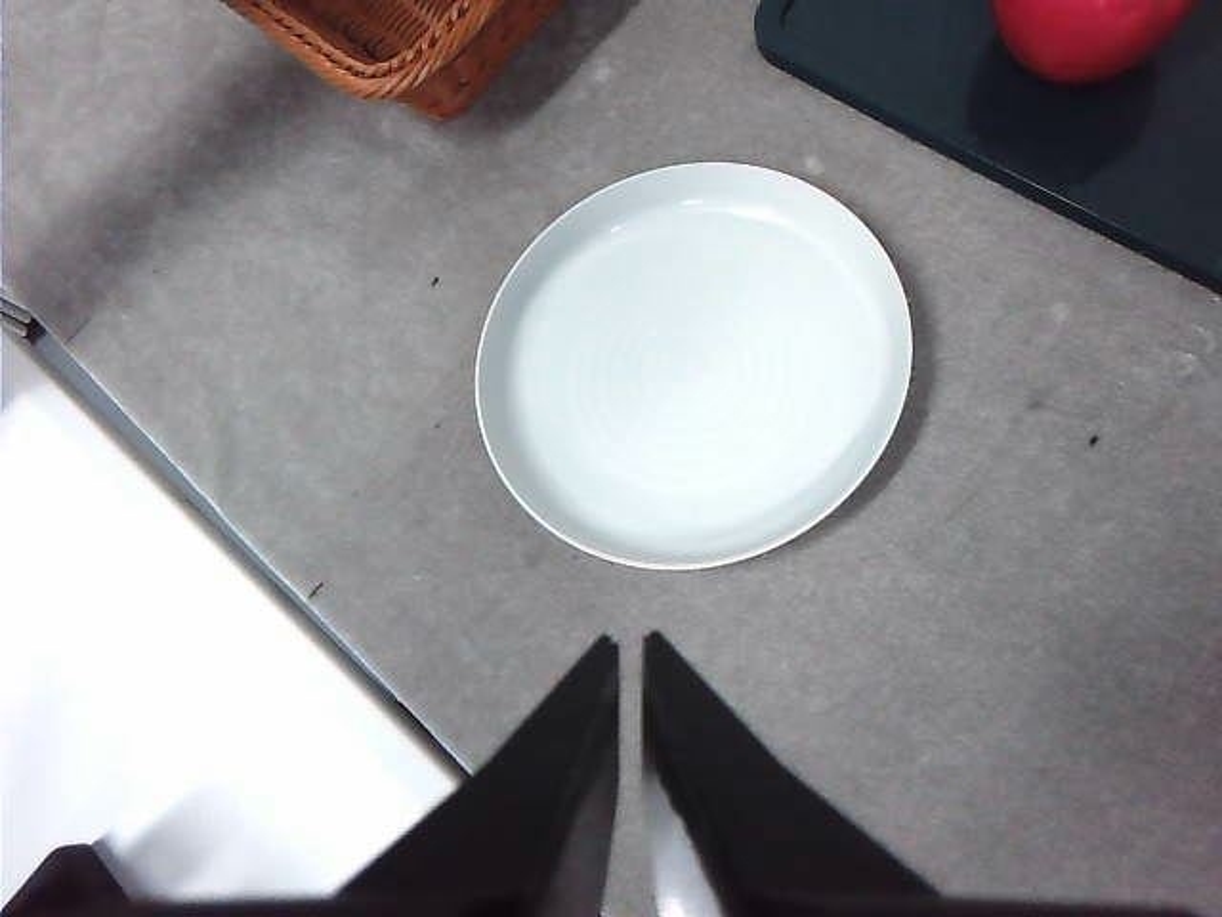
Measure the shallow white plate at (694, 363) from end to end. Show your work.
Actual span ~ 18.4 cm
Opposite edges: (478, 366), (909, 366)
Apparent span = 909 - 478 = 431 px
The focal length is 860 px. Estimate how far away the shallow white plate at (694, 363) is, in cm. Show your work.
Depth = focal length * actual span / apparent span = 860 * 18.4 / 431 = 36.7 cm
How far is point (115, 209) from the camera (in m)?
0.496
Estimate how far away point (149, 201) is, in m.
0.491
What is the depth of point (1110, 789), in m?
0.294
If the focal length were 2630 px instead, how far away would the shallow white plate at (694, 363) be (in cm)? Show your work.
Depth = focal length * actual span / apparent span = 2630 * 18.4 / 431 = 112.3 cm
